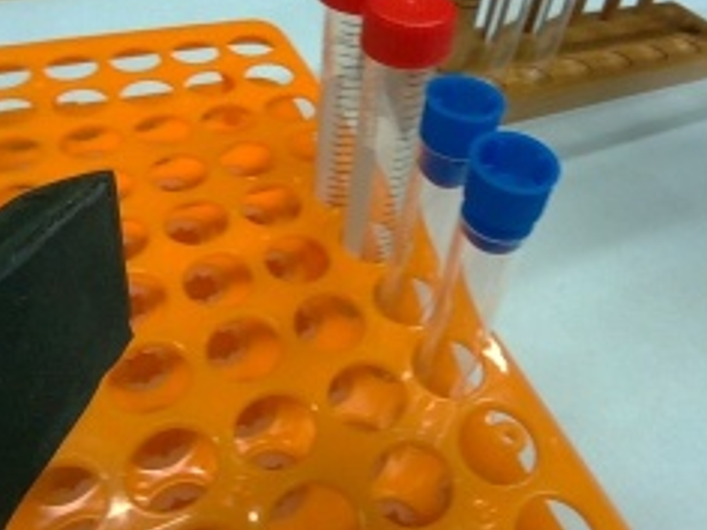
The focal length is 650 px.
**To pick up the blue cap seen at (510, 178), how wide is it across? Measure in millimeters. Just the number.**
14

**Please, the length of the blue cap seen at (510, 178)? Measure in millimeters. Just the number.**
22

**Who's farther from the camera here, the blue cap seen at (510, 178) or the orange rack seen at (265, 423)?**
orange rack

